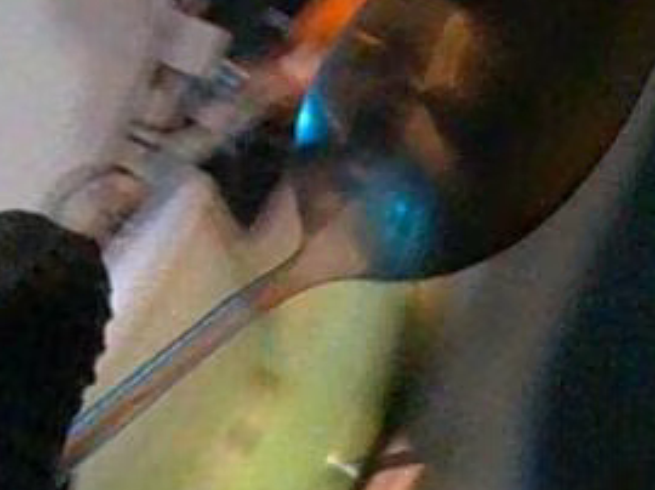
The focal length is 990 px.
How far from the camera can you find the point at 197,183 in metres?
0.335

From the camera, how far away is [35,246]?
91 mm

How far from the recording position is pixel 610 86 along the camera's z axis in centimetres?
11.8

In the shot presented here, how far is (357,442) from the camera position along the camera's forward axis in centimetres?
24.0

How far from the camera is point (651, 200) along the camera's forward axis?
24.5 cm

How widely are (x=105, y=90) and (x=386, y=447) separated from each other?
0.673 metres

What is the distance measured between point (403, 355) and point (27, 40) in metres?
0.671

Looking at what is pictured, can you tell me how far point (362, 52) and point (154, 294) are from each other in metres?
0.173

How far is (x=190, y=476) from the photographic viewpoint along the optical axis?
1.026ft

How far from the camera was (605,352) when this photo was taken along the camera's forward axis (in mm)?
228

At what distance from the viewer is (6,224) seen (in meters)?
0.096

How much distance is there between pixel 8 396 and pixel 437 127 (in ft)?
0.224

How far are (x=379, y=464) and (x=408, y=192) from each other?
123 mm

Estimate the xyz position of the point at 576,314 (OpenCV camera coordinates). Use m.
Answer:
(0.059, 0.016, 0.232)

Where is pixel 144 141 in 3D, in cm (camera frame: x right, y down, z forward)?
(-15.8, -8.9, 84.4)

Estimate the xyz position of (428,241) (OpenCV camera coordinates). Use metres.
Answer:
(0.014, -0.001, 0.132)

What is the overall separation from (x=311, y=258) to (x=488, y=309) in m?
0.118

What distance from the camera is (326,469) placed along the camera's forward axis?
0.788 feet
